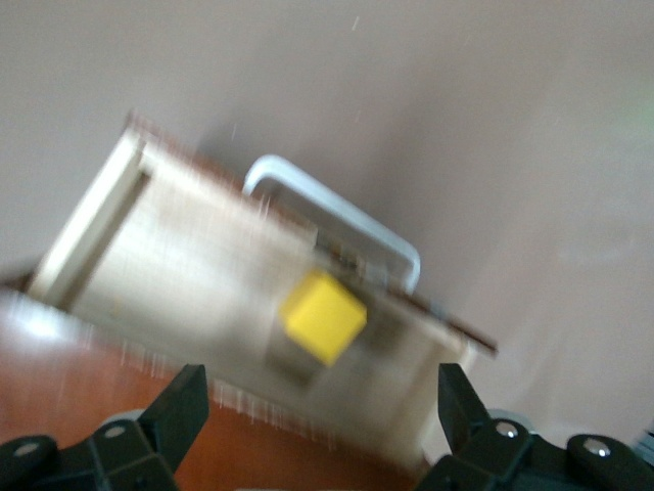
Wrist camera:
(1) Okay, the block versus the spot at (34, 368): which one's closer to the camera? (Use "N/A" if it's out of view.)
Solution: the spot at (34, 368)
